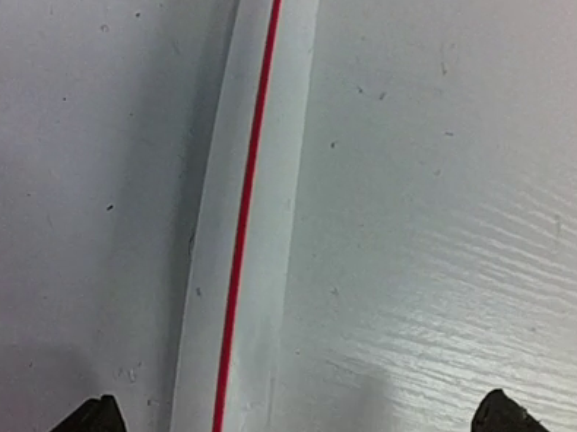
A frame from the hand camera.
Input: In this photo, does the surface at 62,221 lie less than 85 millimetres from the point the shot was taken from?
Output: no
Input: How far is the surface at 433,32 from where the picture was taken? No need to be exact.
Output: around 167 millimetres
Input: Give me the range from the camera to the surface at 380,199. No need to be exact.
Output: around 151 millimetres
